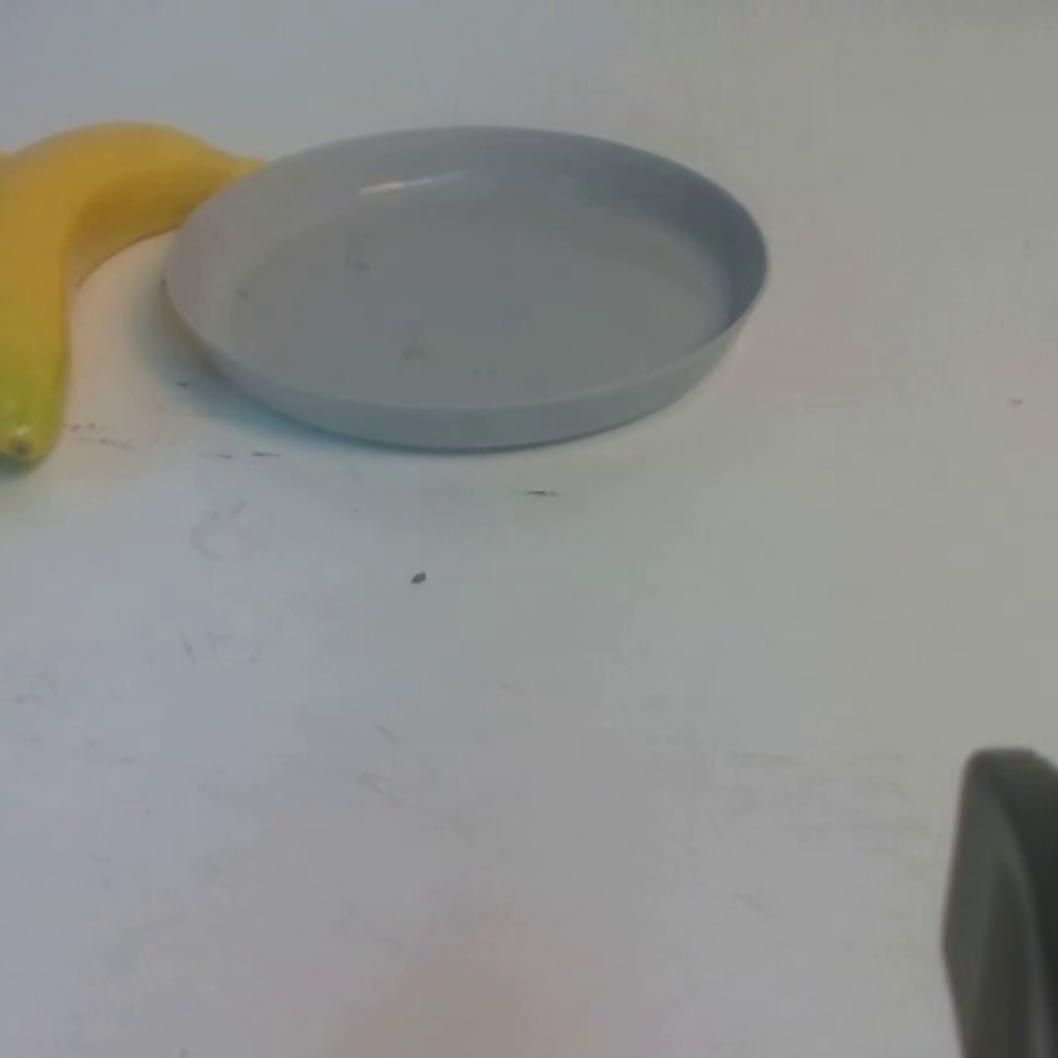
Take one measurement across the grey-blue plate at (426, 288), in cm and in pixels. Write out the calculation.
Physical span ≈ 18.4 cm
Edge pixels: (168, 288), (760, 288)
Span in the image = 760 - 168 = 592 px
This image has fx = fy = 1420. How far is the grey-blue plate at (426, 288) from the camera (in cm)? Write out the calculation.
Distance = focal length × physical span / span in the image = 1420 × 18.4 / 592 = 44.1 cm
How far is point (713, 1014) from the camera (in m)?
0.267
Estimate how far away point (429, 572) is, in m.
0.365
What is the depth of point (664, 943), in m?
0.279
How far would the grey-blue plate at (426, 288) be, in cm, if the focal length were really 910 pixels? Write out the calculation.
Distance = focal length × physical span / span in the image = 910 × 18.4 / 592 = 28.3 cm
